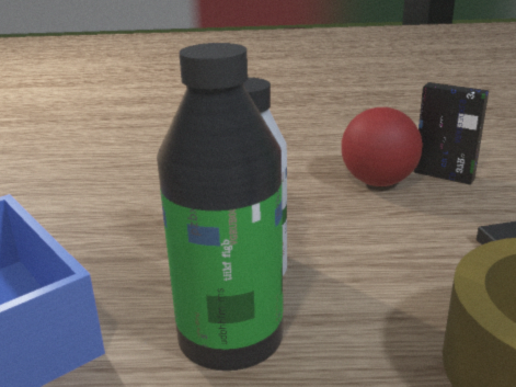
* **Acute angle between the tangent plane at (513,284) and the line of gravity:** 0°
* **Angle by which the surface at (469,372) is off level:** 90°
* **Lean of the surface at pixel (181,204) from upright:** 1°
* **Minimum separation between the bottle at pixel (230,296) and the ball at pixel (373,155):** 16 cm
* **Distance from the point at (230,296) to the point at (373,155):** 21 cm
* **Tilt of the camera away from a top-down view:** 63°
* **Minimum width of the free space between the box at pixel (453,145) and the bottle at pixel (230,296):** 22 cm
